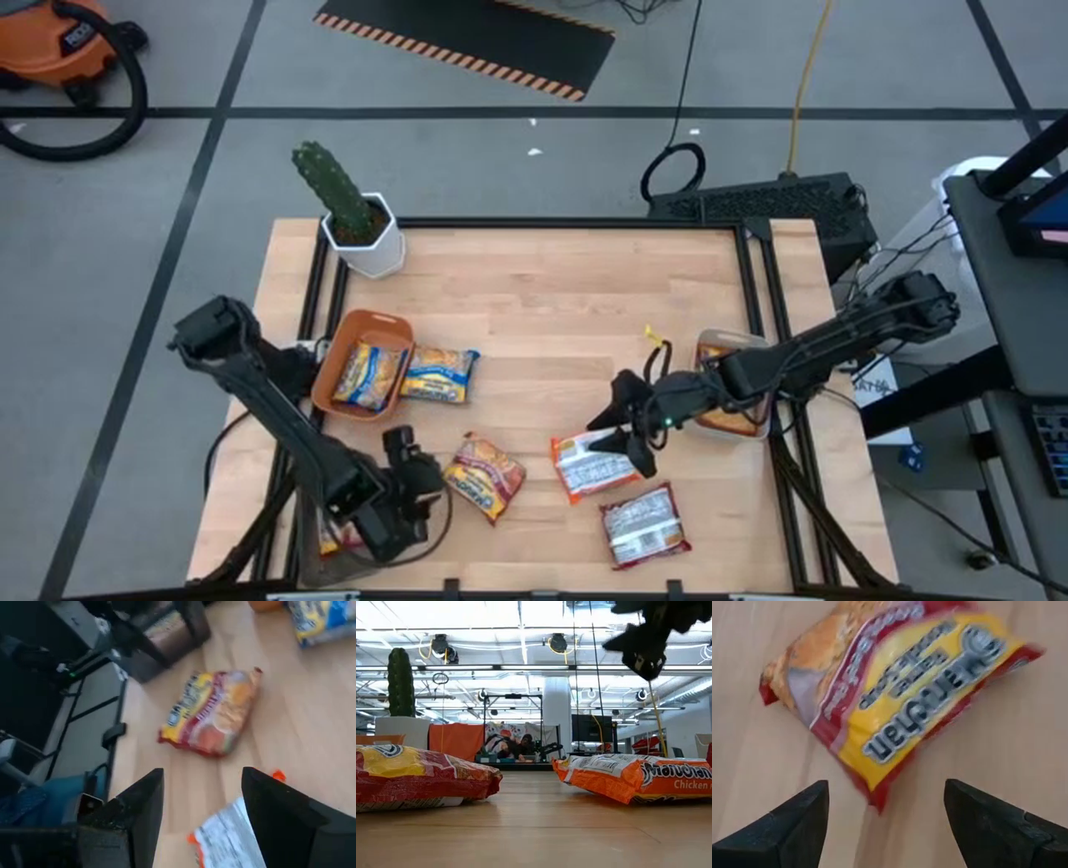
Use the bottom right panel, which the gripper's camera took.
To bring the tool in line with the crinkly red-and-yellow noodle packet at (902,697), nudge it right.
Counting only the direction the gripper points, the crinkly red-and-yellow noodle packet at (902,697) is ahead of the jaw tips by 0.043 meters.
